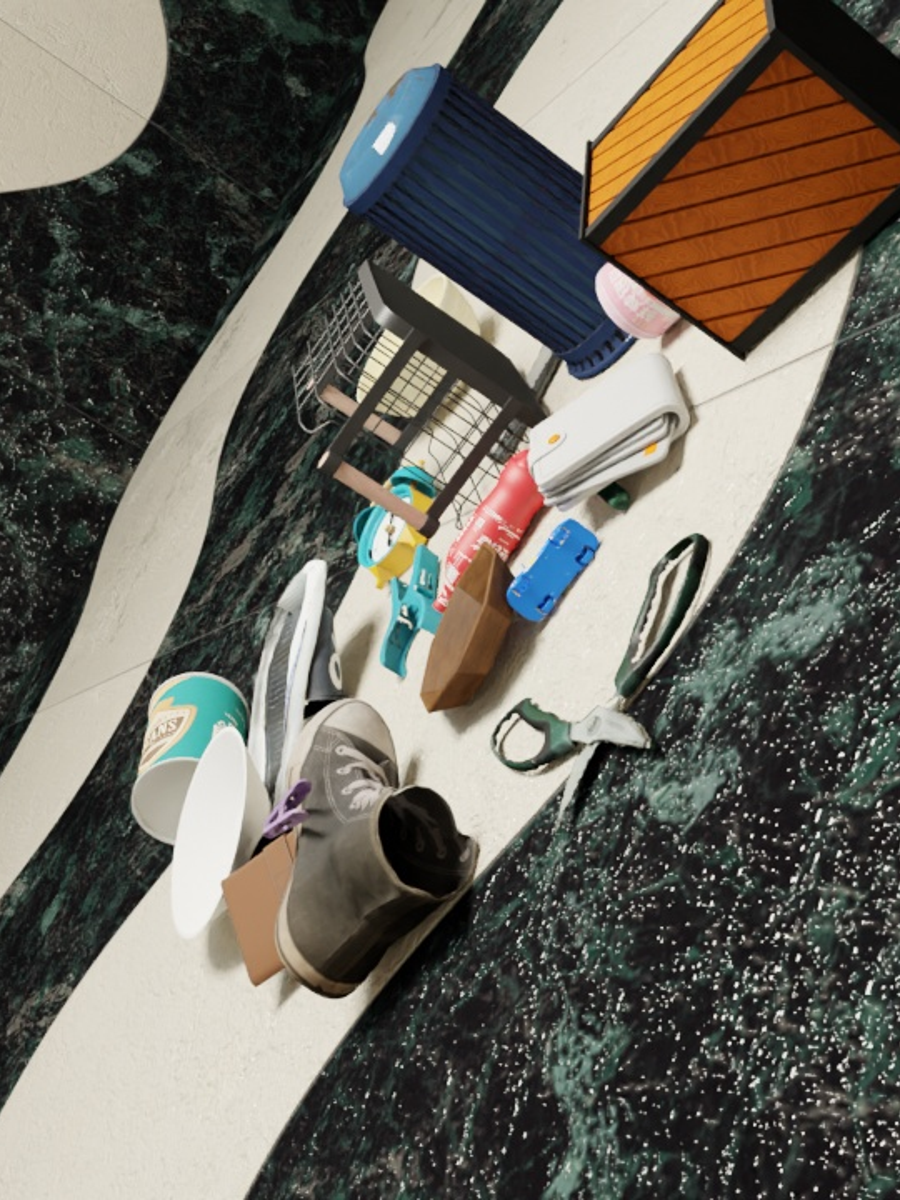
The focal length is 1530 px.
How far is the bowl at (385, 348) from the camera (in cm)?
152.3
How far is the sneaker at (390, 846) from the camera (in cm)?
102.0
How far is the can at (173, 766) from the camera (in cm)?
145.3
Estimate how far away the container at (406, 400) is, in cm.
128.1
